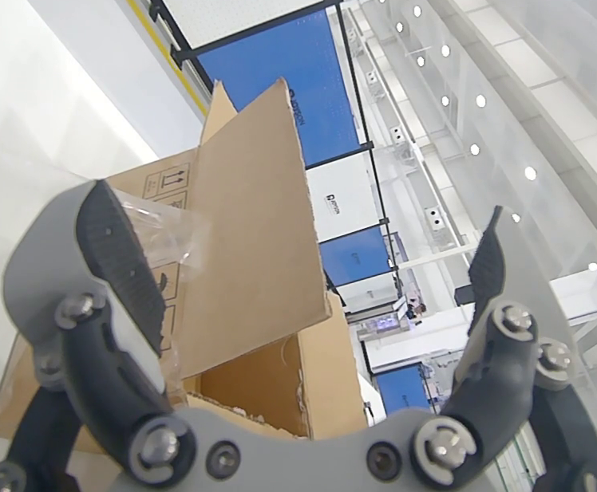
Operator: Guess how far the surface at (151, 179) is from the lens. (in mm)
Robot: Roughly 380 mm
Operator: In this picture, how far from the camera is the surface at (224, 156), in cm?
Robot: Roughly 34.2 cm
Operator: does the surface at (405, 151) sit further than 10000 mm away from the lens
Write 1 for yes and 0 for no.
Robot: 0
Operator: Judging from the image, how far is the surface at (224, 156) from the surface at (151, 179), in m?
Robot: Roughly 0.091 m
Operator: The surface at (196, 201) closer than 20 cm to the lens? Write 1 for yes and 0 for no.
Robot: 0
